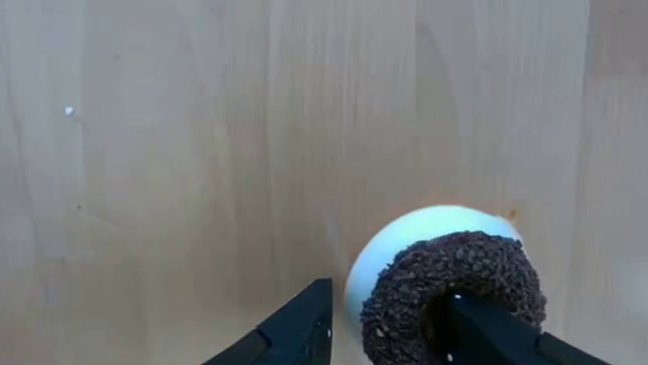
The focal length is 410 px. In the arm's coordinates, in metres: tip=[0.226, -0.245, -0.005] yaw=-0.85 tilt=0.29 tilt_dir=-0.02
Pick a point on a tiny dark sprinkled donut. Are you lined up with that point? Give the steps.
Tiny dark sprinkled donut: at (397, 310)
Where the gripper would land: (370, 296)
Gap right in the picture ≈ 0.001 m
Gap up in the picture ≈ 0.002 m
Picture right, in the arm's axes = (cos(yaw), sin(yaw)) = (cos(-0.85), sin(-0.85)) = (0.660, -0.751)
Picture up, in the arm's axes = (-sin(yaw), cos(yaw)) = (0.751, 0.660)
Move = gap right × picture right + gap up × picture up = 0.001 × (0.660, -0.751) + 0.002 × (0.751, 0.660) = (0.002, 0.001) m
New position = tip + move = (0.226, -0.245) + (0.002, 0.001) = (0.228, -0.244) m
Distance to move = √(0.002² + 0.001²) = 0.002 m
Lined up (within 0.02 m)? 0.002 < 0.02, so yes
